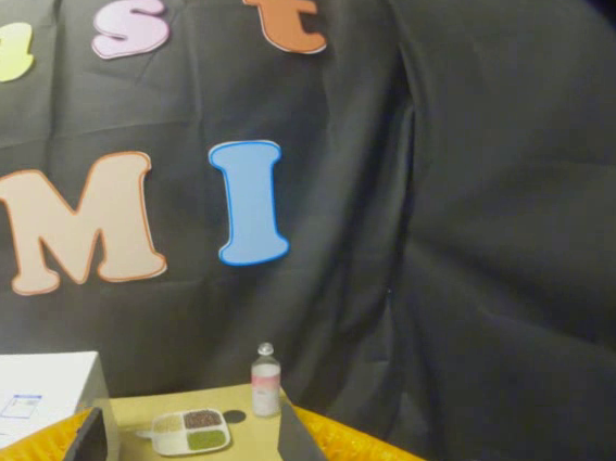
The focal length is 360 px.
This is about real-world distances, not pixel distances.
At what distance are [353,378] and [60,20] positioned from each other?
134.1cm

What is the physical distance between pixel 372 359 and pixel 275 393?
1.168 ft

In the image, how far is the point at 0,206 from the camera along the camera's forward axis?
53.1 centimetres

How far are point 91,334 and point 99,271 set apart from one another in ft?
0.57

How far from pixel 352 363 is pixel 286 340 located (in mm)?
240

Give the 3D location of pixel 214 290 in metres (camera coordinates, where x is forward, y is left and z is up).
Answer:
(0.728, 0.202, -0.148)

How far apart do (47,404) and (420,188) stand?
0.89 meters

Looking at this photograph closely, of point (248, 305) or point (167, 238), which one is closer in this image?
point (167, 238)

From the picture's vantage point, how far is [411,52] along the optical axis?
799mm

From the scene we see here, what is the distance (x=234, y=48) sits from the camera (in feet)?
2.30

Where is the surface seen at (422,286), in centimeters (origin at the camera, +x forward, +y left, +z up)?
(82.8, -29.3, -14.5)

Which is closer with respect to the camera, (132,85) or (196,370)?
(132,85)

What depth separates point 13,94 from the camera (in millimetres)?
525

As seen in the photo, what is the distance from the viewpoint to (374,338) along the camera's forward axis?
908 millimetres

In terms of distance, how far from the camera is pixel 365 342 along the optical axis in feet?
2.97

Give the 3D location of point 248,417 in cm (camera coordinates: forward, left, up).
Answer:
(64.8, 10.1, -45.6)

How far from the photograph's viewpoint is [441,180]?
775 mm

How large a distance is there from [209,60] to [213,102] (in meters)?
0.13

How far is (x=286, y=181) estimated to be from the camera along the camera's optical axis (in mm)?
762

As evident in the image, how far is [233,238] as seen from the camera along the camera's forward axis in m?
0.73
